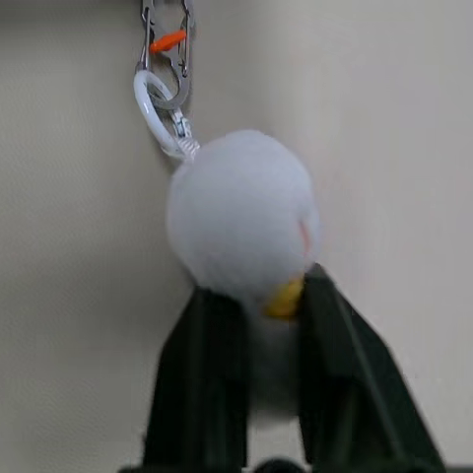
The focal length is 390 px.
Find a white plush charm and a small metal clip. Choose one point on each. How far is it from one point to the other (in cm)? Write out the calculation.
White plush charm: at (241, 211), depth ≈ 7.2 cm
Small metal clip: at (169, 59), depth ≈ 10.3 cm
Gap across the image ≈ 4.6 cm
Depth gap = 10.3 − 7.2 = 3.1 cm
Distance = √(gap across the image² + depth gap²) = √(4.6² + 3.1²) = 5.5 cm
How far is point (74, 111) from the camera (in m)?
0.096
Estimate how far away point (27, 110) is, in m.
0.093
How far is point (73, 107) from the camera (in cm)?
9.6
